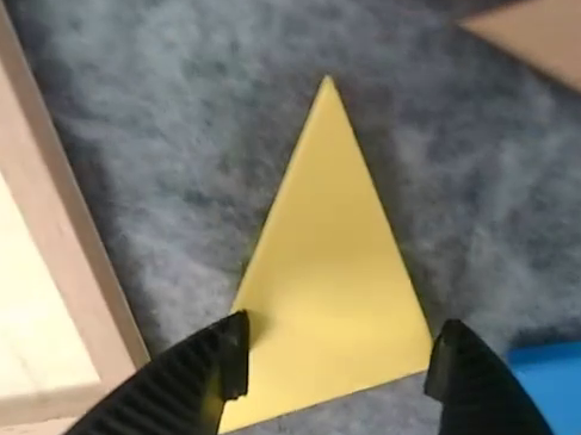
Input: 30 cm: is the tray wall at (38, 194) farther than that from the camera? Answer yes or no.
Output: No
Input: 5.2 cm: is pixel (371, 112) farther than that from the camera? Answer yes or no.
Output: Yes
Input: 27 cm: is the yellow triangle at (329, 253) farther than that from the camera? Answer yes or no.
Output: No
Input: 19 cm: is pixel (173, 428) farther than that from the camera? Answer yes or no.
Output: No
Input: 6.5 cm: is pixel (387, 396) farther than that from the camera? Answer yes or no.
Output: Yes
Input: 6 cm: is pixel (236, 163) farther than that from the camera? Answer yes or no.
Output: Yes
